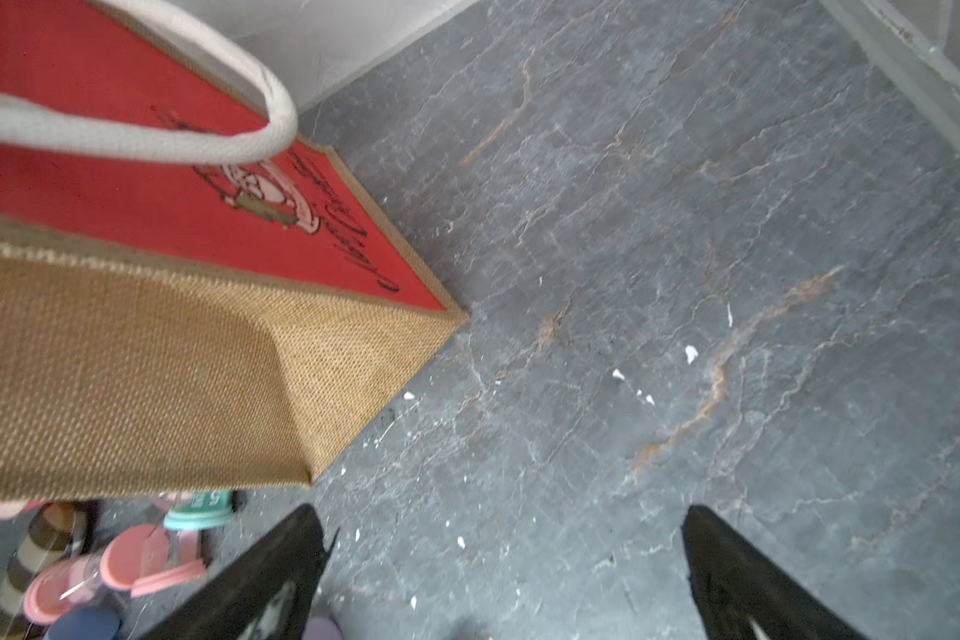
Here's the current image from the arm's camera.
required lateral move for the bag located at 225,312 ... Left
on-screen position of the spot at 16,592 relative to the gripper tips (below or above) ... Below
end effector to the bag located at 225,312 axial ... 13.2 cm
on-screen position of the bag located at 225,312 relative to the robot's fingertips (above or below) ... Above
